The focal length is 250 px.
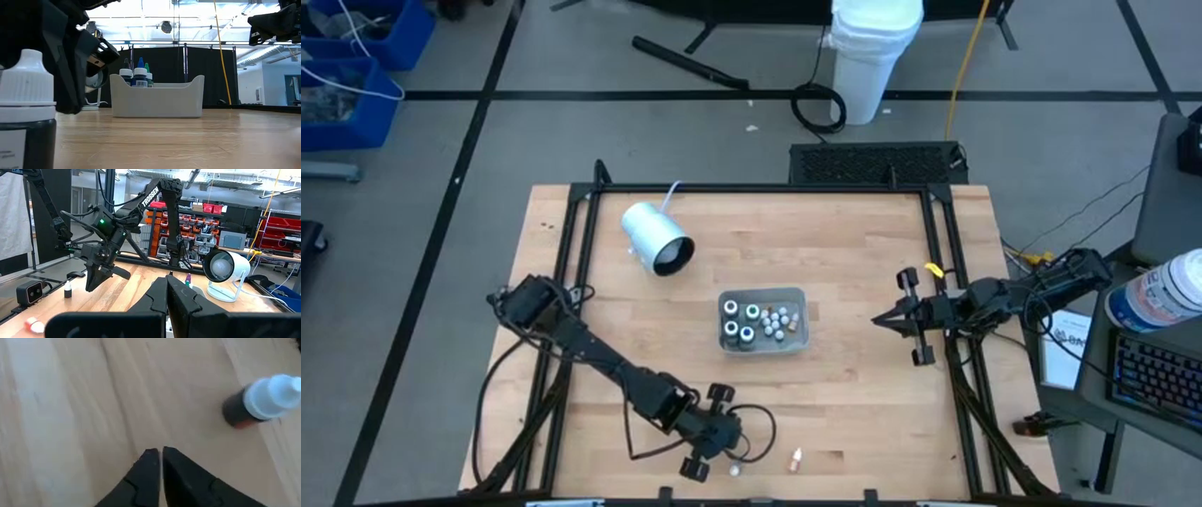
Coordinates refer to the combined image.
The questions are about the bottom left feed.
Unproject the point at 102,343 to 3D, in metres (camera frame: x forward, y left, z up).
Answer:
(0.133, 0.026, 0.043)

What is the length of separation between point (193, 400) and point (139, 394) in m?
0.03

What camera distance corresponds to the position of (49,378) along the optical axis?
0.13 metres

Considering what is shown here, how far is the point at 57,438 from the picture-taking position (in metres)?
0.12

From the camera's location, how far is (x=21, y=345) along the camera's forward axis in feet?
0.42

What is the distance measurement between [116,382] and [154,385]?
2.0 cm

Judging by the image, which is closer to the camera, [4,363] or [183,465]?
[183,465]

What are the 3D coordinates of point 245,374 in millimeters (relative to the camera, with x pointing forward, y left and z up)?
(140, -52, 27)

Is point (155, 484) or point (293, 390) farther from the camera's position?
point (293, 390)

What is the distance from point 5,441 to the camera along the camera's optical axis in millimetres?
118

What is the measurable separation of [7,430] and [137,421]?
64 mm

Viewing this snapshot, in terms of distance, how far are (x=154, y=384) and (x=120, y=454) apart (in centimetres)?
4.1

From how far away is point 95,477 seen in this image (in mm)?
119

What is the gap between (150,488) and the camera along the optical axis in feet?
0.23

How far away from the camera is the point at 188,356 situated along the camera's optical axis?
138 mm

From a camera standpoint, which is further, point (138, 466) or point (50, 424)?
point (50, 424)

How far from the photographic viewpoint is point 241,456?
0.434 ft
